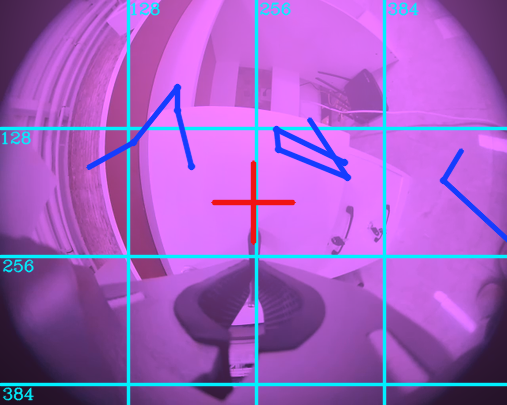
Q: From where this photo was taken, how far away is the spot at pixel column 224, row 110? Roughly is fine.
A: 3 in
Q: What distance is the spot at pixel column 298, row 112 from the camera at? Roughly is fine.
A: 20 in
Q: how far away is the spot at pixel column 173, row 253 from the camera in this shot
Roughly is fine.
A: 4 in
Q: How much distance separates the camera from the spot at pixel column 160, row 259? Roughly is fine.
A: 7 in
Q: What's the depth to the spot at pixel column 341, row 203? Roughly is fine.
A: 7 in
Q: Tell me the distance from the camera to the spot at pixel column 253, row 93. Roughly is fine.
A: 23 in
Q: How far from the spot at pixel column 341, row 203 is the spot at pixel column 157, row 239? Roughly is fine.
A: 13 in
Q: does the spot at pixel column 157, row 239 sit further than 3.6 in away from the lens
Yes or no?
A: yes
